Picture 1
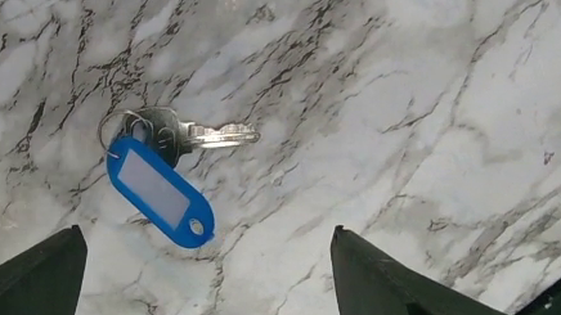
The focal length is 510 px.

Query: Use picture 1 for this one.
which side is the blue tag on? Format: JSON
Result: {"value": "left"}
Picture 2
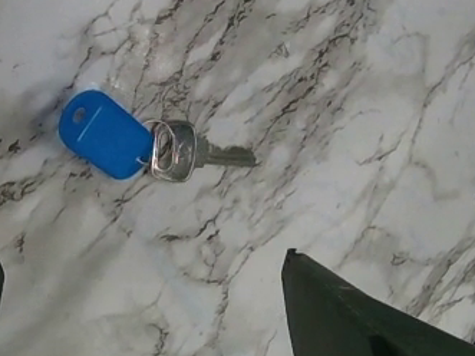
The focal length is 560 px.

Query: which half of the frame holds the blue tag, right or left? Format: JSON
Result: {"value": "left"}
